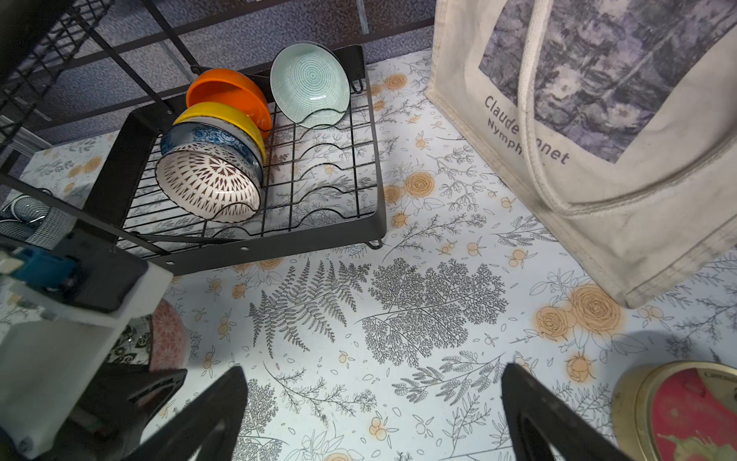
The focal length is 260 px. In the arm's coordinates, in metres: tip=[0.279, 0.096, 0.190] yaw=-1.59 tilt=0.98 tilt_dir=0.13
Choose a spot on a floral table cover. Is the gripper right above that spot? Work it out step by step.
Floral table cover: pixel (372, 343)
Spot straight below the gripper: (412, 382)
Error right in the picture: about -0.039 m
Error up in the picture: about 0.033 m
Picture right, in the arm's axes = (cos(yaw), sin(yaw)) = (cos(-1.59), sin(-1.59)) = (-0.019, -1.000)
Picture up, in the arm's axes = (-sin(yaw), cos(yaw)) = (1.000, -0.019)
Move = error right * picture right + error up * picture up = -0.039 * (-0.019, -1.000) + 0.033 * (1.000, -0.019) = (0.034, 0.038) m
Target = tip + move = (0.279, 0.096) + (0.034, 0.038) = (0.313, 0.134) m
Distance to move = sqrt(0.034^2 + 0.038^2) = 0.051 m
Lined up (within 0.02 m)? 0.051 >= 0.02, so no
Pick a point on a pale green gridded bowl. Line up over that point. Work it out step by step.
Pale green gridded bowl: pixel (308, 74)
Spot straight below the gripper: (412, 382)
Error right in the picture: about -0.121 m
Error up in the picture: about 0.372 m
Picture right, in the arm's axes = (cos(yaw), sin(yaw)) = (cos(-1.59), sin(-1.59)) = (-0.019, -1.000)
Picture up, in the arm's axes = (-sin(yaw), cos(yaw)) = (1.000, -0.019)
Move = error right * picture right + error up * picture up = -0.121 * (-0.019, -1.000) + 0.372 * (1.000, -0.019) = (0.374, 0.114) m
Target = tip + move = (0.279, 0.096) + (0.374, 0.114) = (0.653, 0.210) m
Distance to move = sqrt(0.374^2 + 0.114^2) = 0.391 m
Already lined up (within 0.02 m)? 0.391 >= 0.02, so no
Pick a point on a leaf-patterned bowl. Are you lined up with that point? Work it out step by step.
Leaf-patterned bowl: pixel (205, 176)
Spot straight below the gripper: (412, 382)
Error right in the picture: about -0.257 m
Error up in the picture: about 0.225 m
Picture right, in the arm's axes = (cos(yaw), sin(yaw)) = (cos(-1.59), sin(-1.59)) = (-0.019, -1.000)
Picture up, in the arm's axes = (-sin(yaw), cos(yaw)) = (1.000, -0.019)
Move = error right * picture right + error up * picture up = -0.257 * (-0.019, -1.000) + 0.225 * (1.000, -0.019) = (0.230, 0.253) m
Target = tip + move = (0.279, 0.096) + (0.230, 0.253) = (0.509, 0.349) m
Distance to move = sqrt(0.230^2 + 0.253^2) = 0.342 m
Lined up (within 0.02 m)? 0.342 >= 0.02, so no
